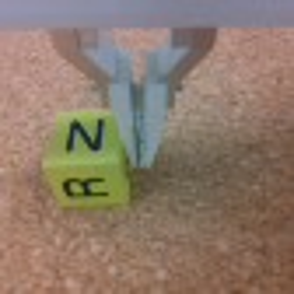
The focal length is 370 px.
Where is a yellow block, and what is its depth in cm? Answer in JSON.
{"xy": [85, 162], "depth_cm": 17.1}
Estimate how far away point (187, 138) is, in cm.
20.9
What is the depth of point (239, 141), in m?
0.20
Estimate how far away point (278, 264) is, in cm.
15.9
